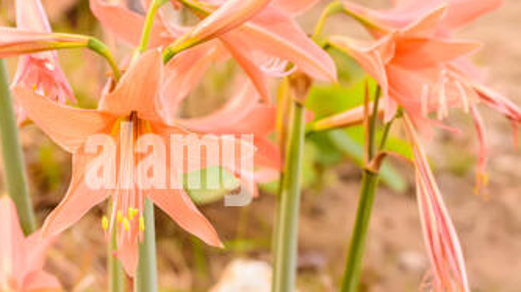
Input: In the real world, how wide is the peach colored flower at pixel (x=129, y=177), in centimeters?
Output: 9.3
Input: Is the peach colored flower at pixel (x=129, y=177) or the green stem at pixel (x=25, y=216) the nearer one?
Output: peach colored flower
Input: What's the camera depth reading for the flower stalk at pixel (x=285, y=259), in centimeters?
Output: 58.2
